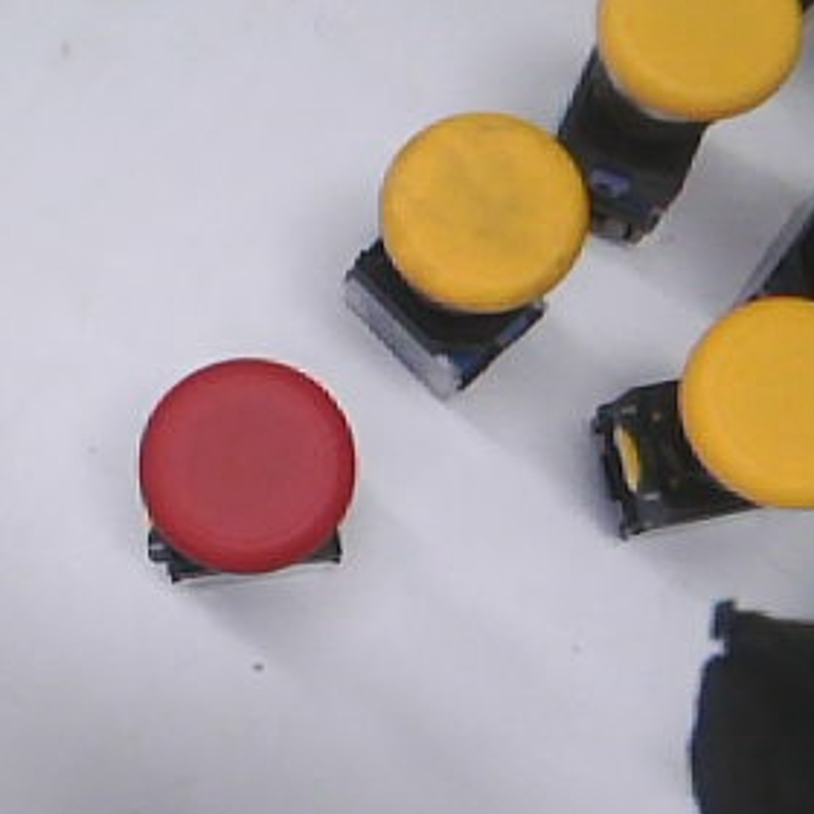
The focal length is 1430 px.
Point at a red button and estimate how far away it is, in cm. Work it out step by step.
Pixel: (245, 449)
Opposite edges: (140, 465), (353, 465)
Size in pixels = 353 - 140 = 213 px
Actual size ≈ 3.7 cm
Distance from the camera = focal length × actual size / size in pixels = 1430 × 3.7 / 213 = 24.8 cm
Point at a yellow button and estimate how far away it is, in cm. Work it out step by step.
Pixel: (786, 385)
Opposite edges: (792, 300), (792, 507)
Size in pixels = 507 - 300 = 207 px
Actual size ≈ 3.7 cm
Distance from the camera = focal length × actual size / size in pixels = 1430 × 3.7 / 207 = 25.6 cm
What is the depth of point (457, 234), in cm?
26.0
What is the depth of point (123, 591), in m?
0.32
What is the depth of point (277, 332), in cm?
33.3
